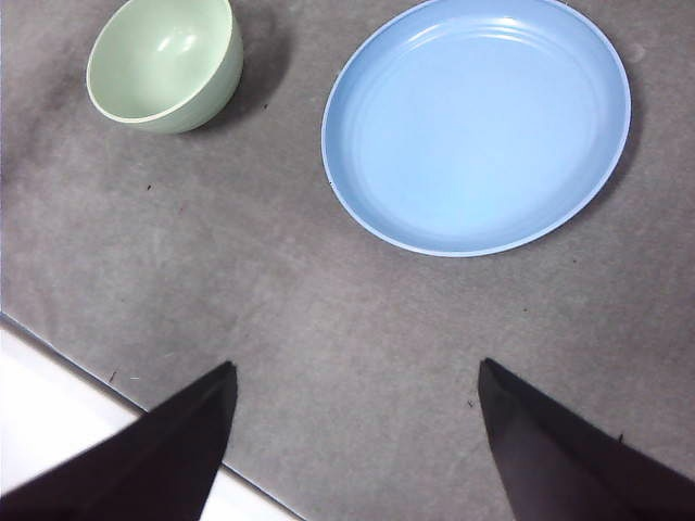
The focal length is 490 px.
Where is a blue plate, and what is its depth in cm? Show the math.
Position in the image: (476, 118)
Edge pixels: (323, 128), (628, 128)
Apparent span = 628 - 323 = 305 px
True span: about 20.0 cm
Distance = focal length * true span / apparent span = 490 * 20.0 / 305 = 32.1 cm
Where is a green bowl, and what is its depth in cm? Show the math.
Position in the image: (167, 56)
Edge pixels: (87, 66), (241, 66)
Apparent span = 241 - 87 = 154 px
True span: about 13.5 cm
Distance = focal length * true span / apparent span = 490 * 13.5 / 154 = 43.0 cm
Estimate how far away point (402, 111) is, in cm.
36.9
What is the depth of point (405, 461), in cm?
30.0
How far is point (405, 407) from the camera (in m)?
0.309
